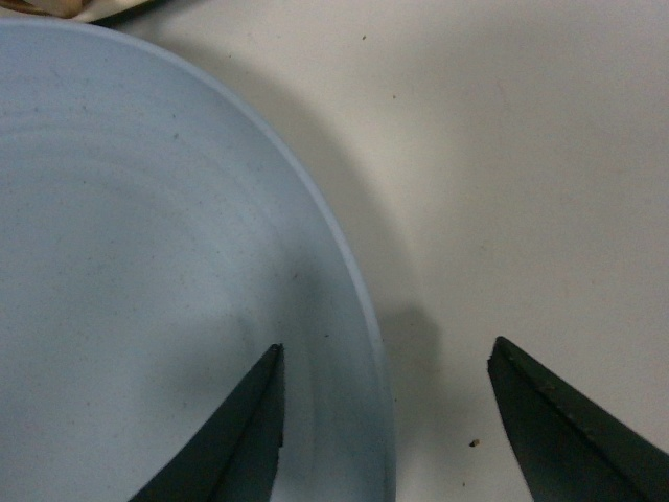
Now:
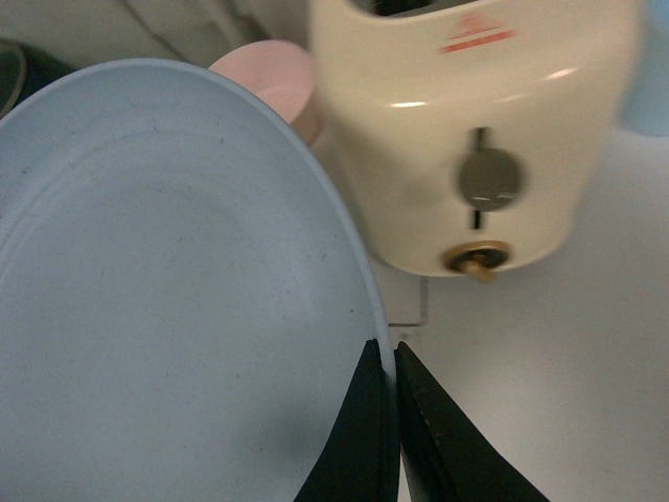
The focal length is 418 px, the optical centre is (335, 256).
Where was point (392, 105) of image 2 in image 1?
out of view
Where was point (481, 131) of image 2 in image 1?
out of view
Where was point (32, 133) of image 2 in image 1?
out of view
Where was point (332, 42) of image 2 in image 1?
out of view
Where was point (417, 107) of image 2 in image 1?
out of view
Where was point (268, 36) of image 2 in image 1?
out of view
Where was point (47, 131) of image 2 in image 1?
out of view
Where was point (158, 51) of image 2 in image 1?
out of view
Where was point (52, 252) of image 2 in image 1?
out of view
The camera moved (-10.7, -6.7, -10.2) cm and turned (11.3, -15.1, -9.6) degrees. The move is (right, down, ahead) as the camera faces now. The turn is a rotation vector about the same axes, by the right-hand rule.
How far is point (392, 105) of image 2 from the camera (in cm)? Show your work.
In image 1: out of view, so can't triangulate
Estimated depth ≈ 15.8 cm
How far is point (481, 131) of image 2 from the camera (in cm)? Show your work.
In image 1: out of view, so can't triangulate
Estimated depth ≈ 15.9 cm
